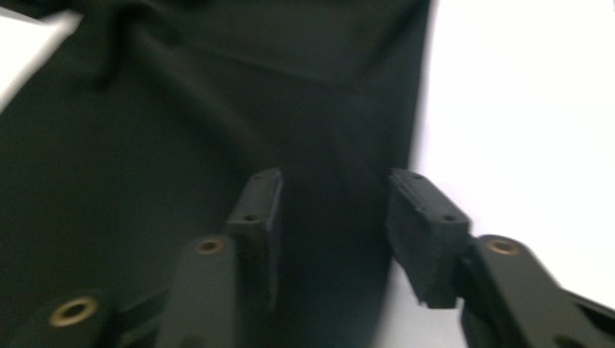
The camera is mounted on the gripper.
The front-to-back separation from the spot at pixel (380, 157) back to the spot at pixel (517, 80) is 4 cm.
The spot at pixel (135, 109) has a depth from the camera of 16 cm.
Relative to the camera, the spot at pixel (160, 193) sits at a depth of 13 cm.
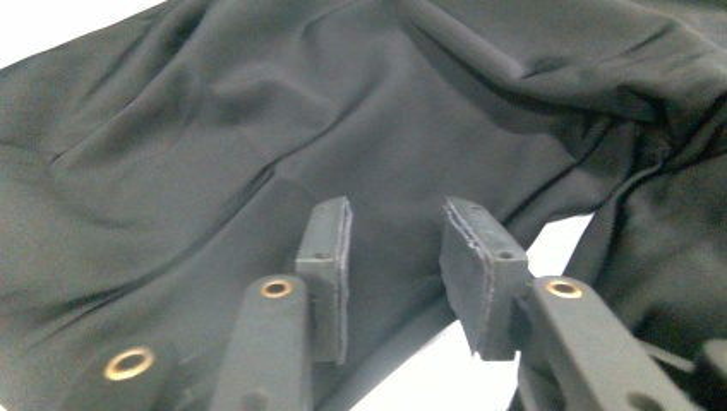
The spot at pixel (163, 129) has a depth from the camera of 17 cm.
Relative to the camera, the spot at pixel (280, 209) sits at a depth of 13 cm.
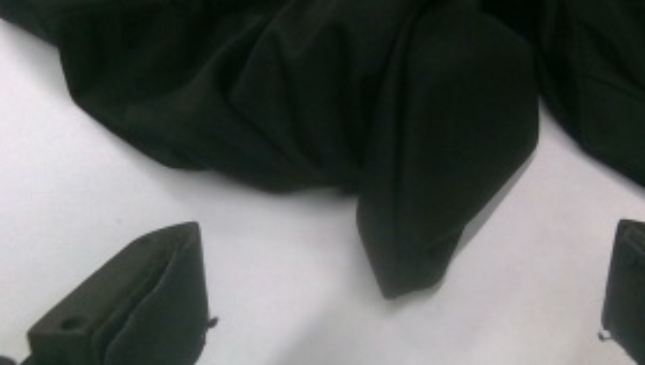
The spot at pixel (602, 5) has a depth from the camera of 23 cm.
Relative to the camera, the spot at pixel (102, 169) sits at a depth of 18 cm.
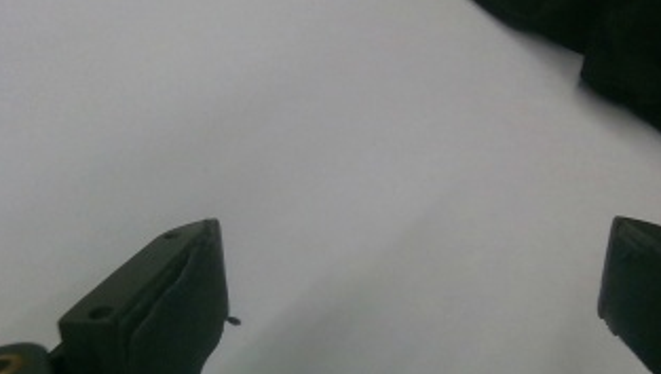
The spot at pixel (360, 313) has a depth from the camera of 14 cm.
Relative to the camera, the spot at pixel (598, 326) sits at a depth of 14 cm.
